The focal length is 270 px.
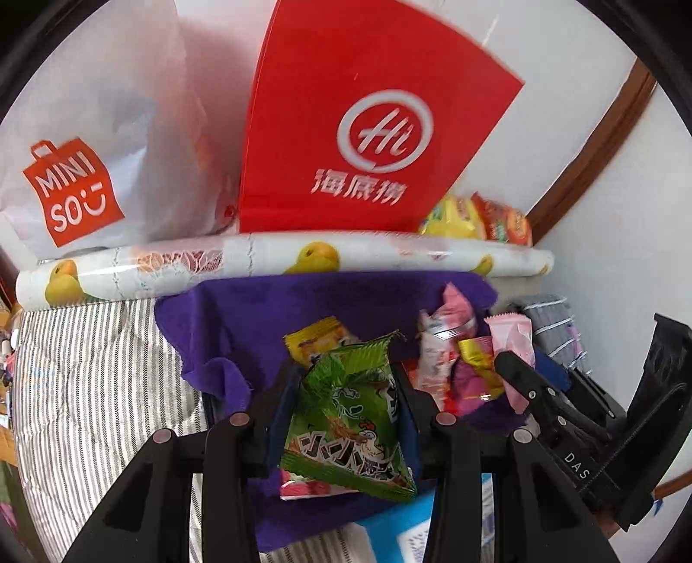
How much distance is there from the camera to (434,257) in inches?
11.44

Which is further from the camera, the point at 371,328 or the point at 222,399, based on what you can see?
the point at 371,328

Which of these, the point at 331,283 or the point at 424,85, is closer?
the point at 424,85

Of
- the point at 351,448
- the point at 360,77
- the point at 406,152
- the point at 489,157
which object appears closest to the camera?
the point at 351,448

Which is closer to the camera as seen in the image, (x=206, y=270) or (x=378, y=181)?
(x=206, y=270)

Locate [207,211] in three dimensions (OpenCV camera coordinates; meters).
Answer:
(-0.133, -0.089, 0.229)

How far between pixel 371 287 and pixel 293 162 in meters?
0.144

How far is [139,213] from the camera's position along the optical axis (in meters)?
0.157

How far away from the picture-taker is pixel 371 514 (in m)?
0.144

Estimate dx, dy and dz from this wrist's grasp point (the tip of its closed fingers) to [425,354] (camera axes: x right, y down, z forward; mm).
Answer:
(71, 10, 82)

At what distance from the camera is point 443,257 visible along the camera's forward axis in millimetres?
297

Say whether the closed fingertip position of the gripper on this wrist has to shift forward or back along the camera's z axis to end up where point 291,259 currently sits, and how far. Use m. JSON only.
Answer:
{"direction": "forward", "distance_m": 0.093}

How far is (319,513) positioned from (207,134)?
1.065 ft

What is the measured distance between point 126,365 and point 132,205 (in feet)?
0.448

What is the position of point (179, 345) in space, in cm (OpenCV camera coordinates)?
(-13.8, 3.8, 19.4)

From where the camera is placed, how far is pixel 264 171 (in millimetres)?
204

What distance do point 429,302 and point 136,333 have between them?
316mm

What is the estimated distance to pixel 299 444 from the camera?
0.099 metres

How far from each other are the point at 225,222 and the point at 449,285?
0.261 m

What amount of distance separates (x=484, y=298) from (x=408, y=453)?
0.286m

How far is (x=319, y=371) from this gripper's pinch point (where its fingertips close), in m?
0.023

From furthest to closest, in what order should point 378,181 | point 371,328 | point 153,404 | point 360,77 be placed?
point 371,328 → point 378,181 → point 153,404 → point 360,77

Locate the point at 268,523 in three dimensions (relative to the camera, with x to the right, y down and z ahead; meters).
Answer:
(-0.049, 0.151, 0.128)

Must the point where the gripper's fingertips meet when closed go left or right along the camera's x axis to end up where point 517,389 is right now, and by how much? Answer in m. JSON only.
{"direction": "right", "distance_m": 0.116}

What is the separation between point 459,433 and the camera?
69 millimetres

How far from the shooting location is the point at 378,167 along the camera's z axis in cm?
22.4

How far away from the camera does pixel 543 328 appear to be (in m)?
0.333
